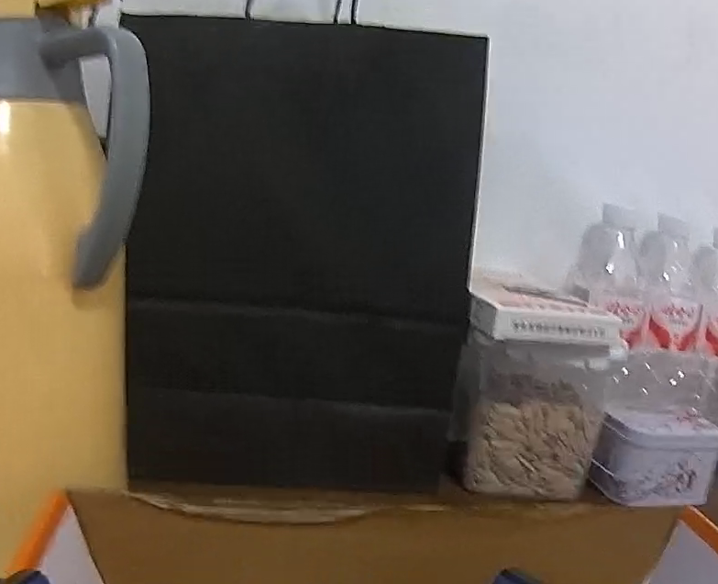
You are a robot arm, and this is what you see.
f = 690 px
Estimate the camera's range to point (38, 359). A rough figure will do.
About 0.30 metres from the camera.
nearer the camera? point (208, 508) or point (690, 69)
point (208, 508)
Tell me if point (19, 491) is nearer to the camera than 0.6 metres. Reply YES or NO.
YES
For this photo, is point (176, 110) or point (679, 39) closer to the camera?
Should be point (176, 110).
Depth reading at point (332, 466)? A rough figure will do.
That's 0.47 metres.
